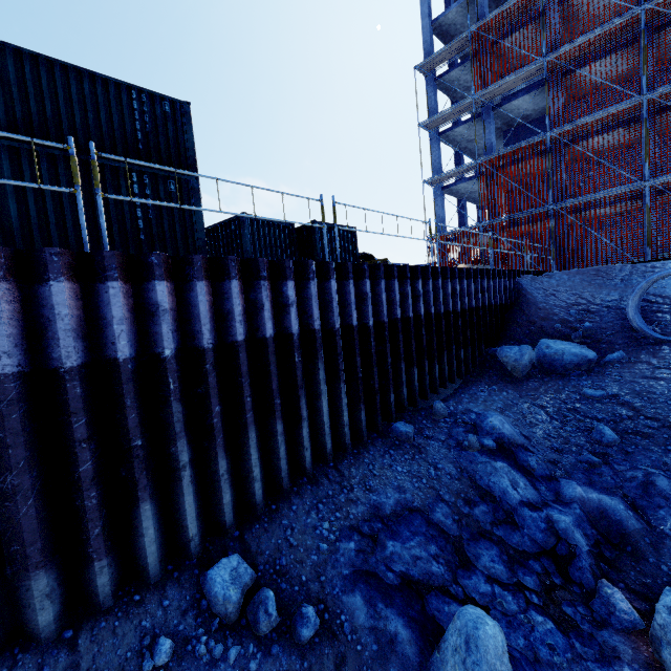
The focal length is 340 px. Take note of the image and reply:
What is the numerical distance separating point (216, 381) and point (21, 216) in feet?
16.7

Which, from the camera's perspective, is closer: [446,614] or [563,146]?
[446,614]

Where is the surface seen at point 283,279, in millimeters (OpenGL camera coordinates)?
(-854, 923, -5523)

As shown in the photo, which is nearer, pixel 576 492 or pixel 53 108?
pixel 576 492

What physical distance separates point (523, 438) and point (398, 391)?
9.22 ft

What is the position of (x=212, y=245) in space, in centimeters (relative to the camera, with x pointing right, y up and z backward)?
(-458, 333, -1248)

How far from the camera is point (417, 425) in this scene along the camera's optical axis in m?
7.46

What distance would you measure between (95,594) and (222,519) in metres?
1.50

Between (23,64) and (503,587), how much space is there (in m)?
13.1

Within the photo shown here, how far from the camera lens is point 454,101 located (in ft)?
92.2

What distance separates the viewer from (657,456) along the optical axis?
6527 mm

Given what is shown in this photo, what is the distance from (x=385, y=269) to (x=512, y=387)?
16.5ft

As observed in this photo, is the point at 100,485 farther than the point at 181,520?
No

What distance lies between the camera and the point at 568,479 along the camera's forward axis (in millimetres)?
6238

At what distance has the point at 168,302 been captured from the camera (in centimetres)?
426

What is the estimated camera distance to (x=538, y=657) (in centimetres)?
396

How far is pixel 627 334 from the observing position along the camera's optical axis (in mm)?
10383

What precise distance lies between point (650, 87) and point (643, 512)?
22315 millimetres

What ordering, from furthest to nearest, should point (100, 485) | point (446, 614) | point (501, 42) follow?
point (501, 42) → point (446, 614) → point (100, 485)

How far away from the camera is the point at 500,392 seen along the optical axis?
8.98 meters

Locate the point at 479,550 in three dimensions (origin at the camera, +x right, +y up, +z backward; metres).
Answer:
(2.23, -3.33, -5.19)

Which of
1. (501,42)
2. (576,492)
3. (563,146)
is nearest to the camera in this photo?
(576,492)

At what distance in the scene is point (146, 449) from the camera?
410 centimetres
